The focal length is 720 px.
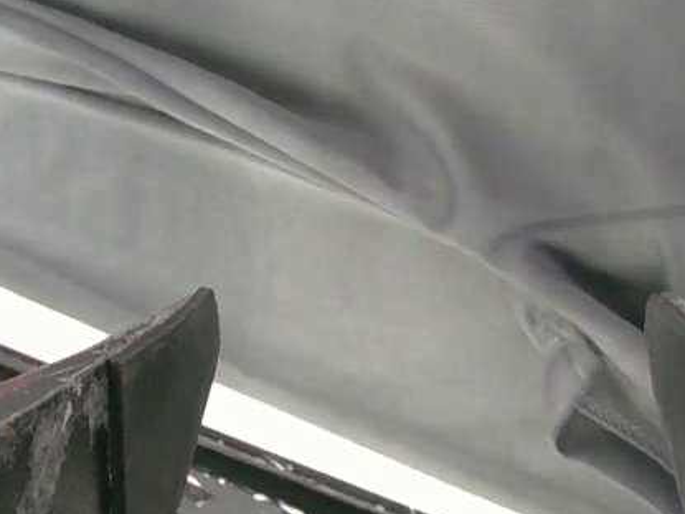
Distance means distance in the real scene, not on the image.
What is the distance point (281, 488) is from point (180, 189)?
0.462ft

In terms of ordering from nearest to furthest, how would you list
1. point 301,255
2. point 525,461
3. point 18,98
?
point 525,461 → point 301,255 → point 18,98

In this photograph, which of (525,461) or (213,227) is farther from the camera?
(213,227)

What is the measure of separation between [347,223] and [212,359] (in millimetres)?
120

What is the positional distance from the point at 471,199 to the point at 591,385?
2.84 inches

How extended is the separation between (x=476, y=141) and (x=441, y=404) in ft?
0.330

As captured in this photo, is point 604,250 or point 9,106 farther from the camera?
point 9,106

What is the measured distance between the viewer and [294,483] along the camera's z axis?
330 mm

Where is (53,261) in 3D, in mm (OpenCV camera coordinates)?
(-142, 2, 382)

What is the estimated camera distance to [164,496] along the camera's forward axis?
12.8 centimetres

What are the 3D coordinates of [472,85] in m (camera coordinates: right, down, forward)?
(0.041, -0.053, 0.216)

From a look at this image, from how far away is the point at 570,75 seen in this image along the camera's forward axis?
19.7cm

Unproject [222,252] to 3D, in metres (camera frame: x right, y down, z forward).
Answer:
(-0.049, -0.003, 0.307)

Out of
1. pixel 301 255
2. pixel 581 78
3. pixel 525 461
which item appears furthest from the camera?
pixel 301 255

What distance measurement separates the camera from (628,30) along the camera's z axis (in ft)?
0.603

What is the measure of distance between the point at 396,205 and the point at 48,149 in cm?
19.2

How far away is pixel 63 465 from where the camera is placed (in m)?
0.095

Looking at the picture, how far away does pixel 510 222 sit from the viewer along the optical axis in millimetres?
224

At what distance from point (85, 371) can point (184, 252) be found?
0.717ft

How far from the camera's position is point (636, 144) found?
192 millimetres

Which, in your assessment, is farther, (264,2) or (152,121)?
(152,121)

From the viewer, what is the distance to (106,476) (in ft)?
0.349

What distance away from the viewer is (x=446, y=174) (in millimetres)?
232
